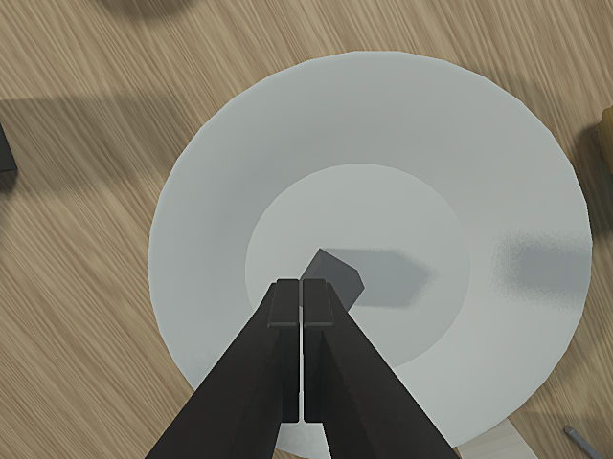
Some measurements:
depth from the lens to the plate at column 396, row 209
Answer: About 15.8 centimeters.
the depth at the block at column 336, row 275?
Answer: About 14.1 centimeters.
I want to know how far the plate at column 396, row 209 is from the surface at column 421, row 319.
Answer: About 6.6 centimeters.
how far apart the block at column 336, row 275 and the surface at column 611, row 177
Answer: About 14.9 centimeters.
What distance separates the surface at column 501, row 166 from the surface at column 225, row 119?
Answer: About 13.0 centimeters.
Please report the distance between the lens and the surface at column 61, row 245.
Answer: About 17.0 centimeters.
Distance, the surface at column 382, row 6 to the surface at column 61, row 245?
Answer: About 21.4 centimeters.
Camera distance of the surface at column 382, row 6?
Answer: About 14.2 centimeters.
